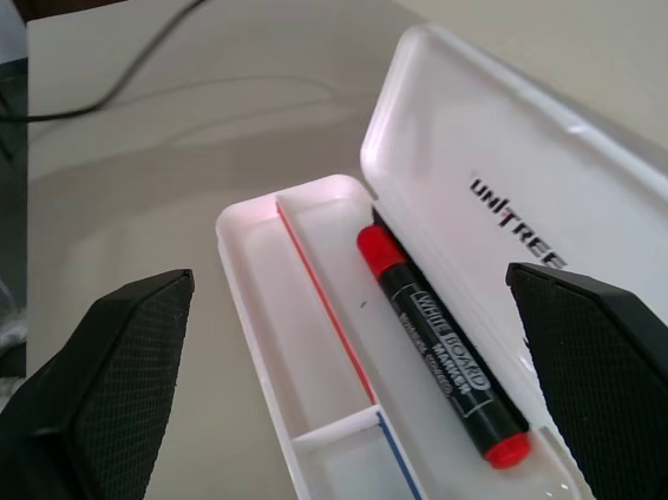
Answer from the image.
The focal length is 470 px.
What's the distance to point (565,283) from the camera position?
I'd say 3.3 inches.
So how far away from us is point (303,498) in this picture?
7.1 inches or so.
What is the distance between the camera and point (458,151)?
Looks like 8.1 inches.
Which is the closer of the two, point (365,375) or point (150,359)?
Point (150,359), it seems.
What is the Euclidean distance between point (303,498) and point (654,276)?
It comes to 5.6 inches.
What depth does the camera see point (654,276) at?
Looks like 5.5 inches.
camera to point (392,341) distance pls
Maybe 8.7 inches.
